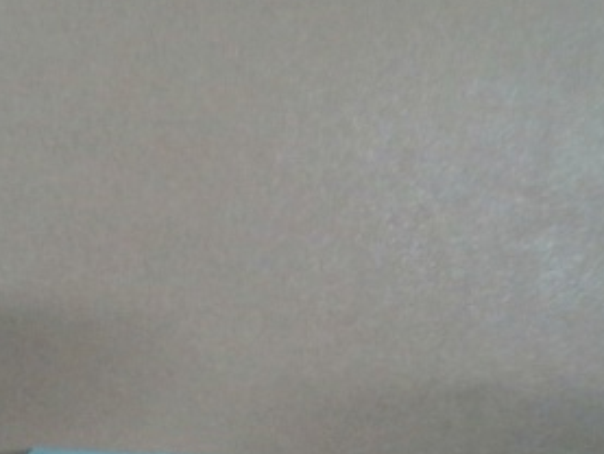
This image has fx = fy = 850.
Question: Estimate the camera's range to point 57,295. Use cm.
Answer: Approx. 17.5 centimeters

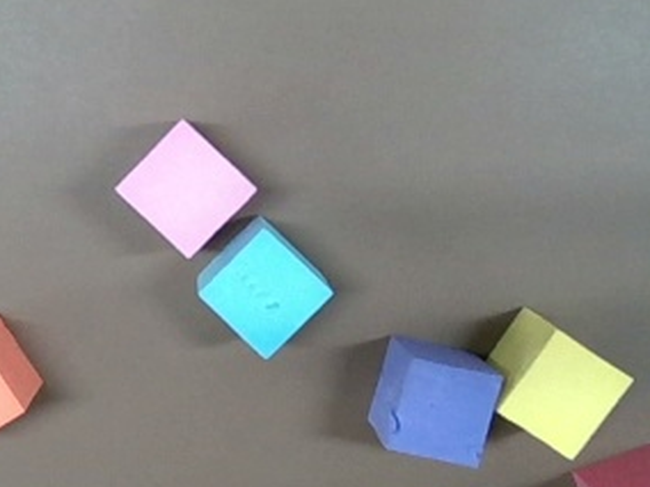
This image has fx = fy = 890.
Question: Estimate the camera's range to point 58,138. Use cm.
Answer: Approx. 57.0 centimeters

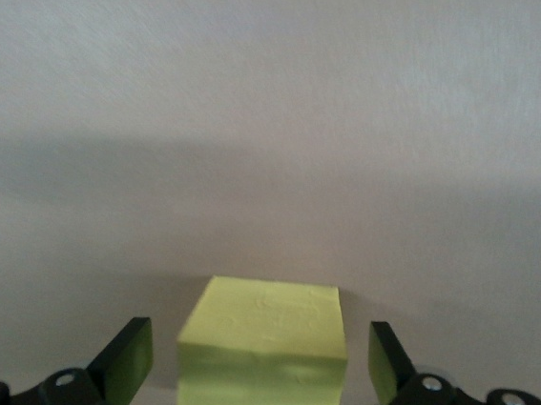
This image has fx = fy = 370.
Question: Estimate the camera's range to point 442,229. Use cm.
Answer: Approx. 17.6 centimeters

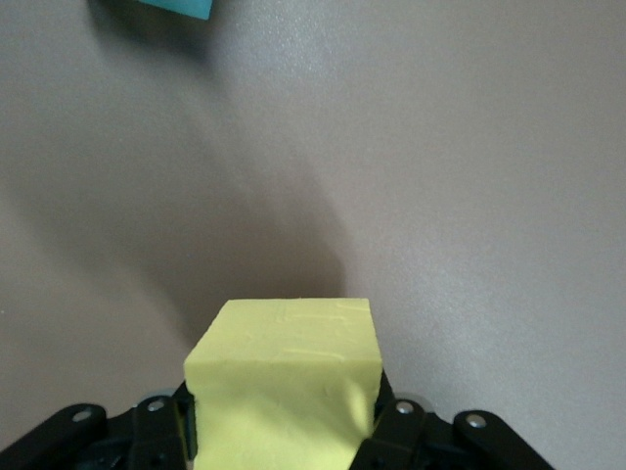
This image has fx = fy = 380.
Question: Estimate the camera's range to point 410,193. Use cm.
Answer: Approx. 18.5 centimeters

